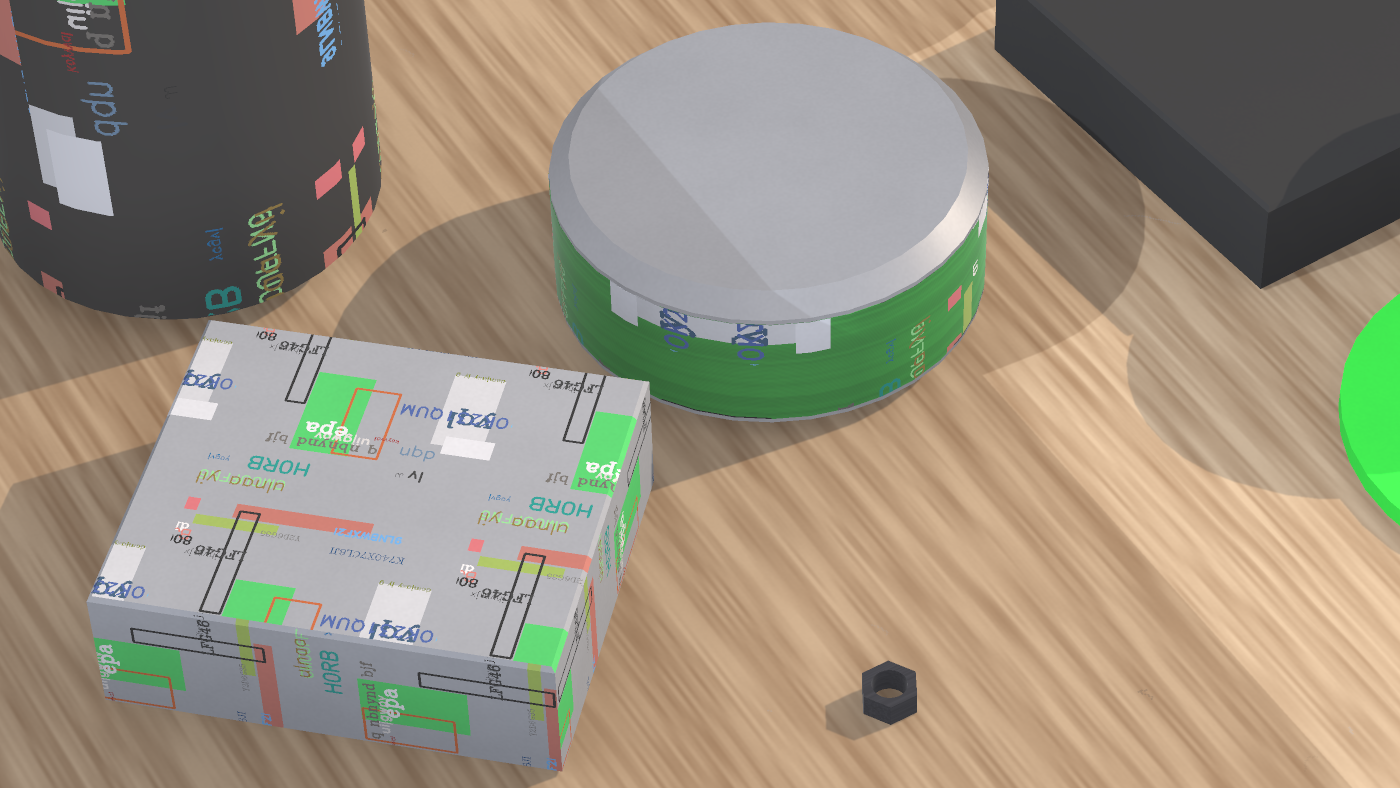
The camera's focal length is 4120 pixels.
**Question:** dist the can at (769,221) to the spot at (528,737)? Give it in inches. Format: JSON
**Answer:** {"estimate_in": 4.6}

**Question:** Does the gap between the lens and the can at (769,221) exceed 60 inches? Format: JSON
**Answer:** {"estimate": false}

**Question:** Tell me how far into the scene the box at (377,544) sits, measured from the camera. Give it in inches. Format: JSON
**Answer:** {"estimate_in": 28.9}

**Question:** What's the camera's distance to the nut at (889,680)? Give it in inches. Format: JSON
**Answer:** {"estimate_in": 29.2}

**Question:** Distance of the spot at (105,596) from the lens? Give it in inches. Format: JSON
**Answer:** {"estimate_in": 28.6}

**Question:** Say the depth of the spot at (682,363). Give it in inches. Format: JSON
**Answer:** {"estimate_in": 30.7}

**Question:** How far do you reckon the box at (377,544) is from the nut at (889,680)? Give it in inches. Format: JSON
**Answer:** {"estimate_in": 3.7}

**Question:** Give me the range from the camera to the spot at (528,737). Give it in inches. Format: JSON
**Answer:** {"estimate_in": 28.6}

